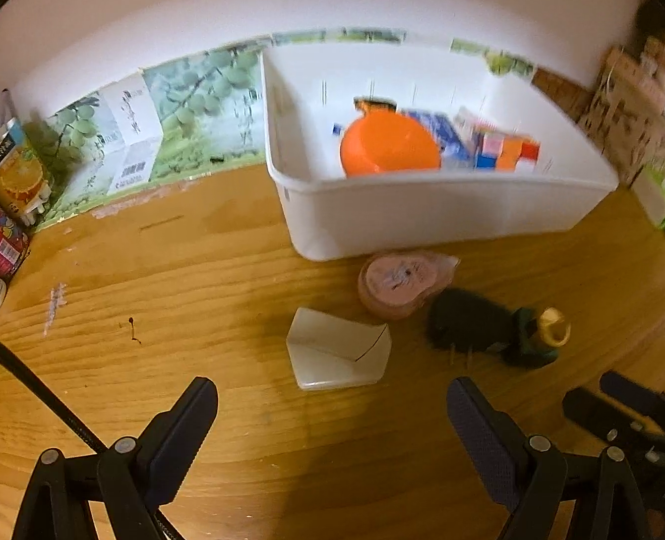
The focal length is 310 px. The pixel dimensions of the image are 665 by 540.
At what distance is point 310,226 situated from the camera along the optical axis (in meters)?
0.176

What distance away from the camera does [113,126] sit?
277 millimetres

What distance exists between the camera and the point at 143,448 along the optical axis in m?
0.062

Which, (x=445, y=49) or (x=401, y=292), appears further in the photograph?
(x=445, y=49)

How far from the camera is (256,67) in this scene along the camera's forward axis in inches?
10.89

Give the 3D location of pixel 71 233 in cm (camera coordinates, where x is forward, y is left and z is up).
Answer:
(23.8, 28.0, 4.7)

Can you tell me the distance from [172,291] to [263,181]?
12.6cm

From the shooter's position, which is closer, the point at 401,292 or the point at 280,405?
the point at 280,405

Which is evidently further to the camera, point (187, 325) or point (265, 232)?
point (265, 232)

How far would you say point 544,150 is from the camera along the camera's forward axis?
0.885ft

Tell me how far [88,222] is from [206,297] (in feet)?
0.620

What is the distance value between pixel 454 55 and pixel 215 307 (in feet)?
1.258

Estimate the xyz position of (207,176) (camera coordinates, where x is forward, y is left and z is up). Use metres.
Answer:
(0.269, 0.121, 0.093)

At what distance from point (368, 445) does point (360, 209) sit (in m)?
0.137

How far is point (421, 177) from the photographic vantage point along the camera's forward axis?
0.150 metres

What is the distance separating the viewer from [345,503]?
0.138 meters

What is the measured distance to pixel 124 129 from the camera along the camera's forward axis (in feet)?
0.938
